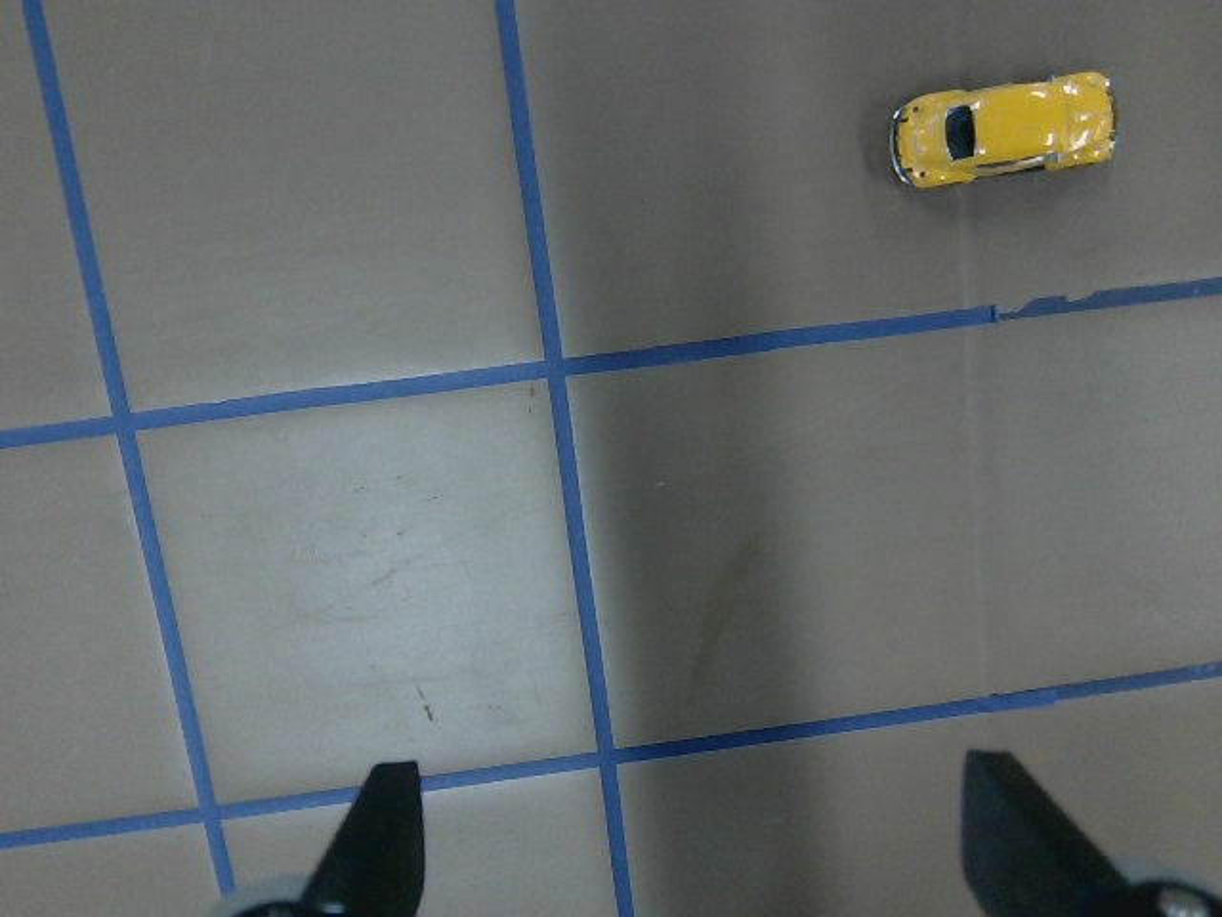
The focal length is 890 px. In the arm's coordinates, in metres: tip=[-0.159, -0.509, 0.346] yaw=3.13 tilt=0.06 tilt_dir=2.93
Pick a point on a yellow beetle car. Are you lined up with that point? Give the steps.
Yellow beetle car: pixel (951, 134)
Spot straight below the gripper: (603, 484)
Offset right in the picture ≈ 0.183 m
Offset up in the picture ≈ 0.185 m
Picture right, in the arm's axes = (cos(yaw), sin(yaw)) = (cos(3.13), sin(3.13)) = (-1.000, 0.012)
Picture up, in the arm's axes = (-sin(yaw), cos(yaw)) = (-0.012, -1.000)
Move = offset right × picture right + offset up × picture up = 0.183 × (-1.000, 0.012) + 0.185 × (-0.012, -1.000) = (-0.185, -0.183) m
Target = tip + move = (-0.159, -0.509) + (-0.185, -0.183) = (-0.344, -0.692) m
Length of the move = √((-0.185)² + (-0.183)²) = 0.260 m
Lined up (within 0.02 m)? 0.260 ≥ 0.02, so no
